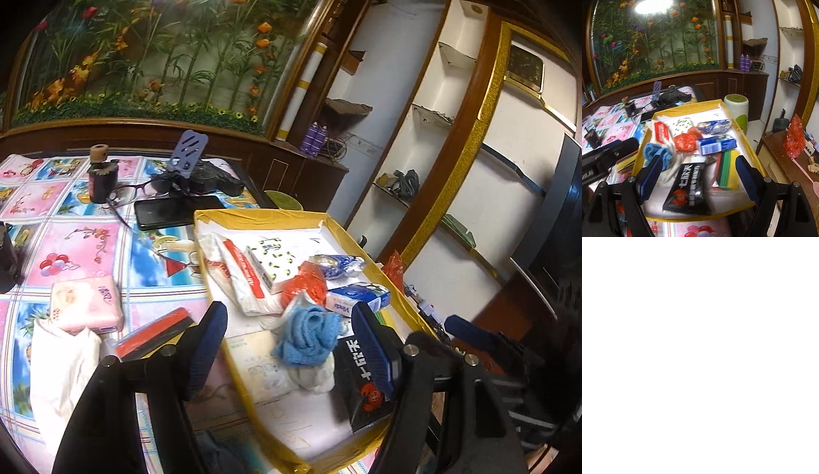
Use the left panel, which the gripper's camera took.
The fuzzy blue cloth at <309, 339> has a depth from the camera of 150 mm.
The camera sees the shallow yellow-rimmed cardboard tray at <255, 215> at a depth of 337 mm.
The camera is separated from the spot at pixel <406, 268> by 1147 mm.
The distance between the lens and the spot at pixel <305, 205> is 1610 mm.
The Euclidean distance from the shallow yellow-rimmed cardboard tray at <255, 215> to the spot at pixel <224, 222> measures 50 mm.
Between the spot at pixel <224, 222> and the spot at pixel <243, 159>, the one that comes first in depth is the spot at pixel <224, 222>.
